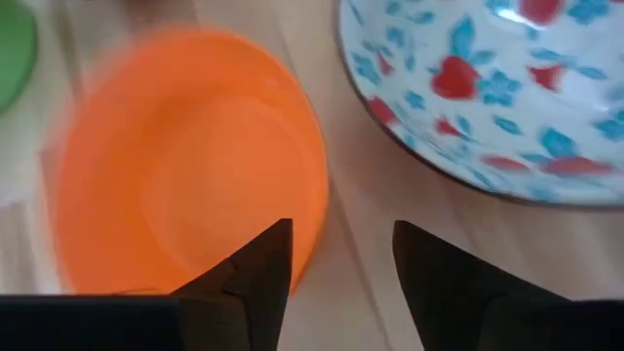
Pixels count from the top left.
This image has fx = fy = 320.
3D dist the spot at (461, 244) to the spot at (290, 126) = 9.1cm
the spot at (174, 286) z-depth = 15.1cm
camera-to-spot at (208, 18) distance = 18.0cm
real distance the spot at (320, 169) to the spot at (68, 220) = 11.9cm
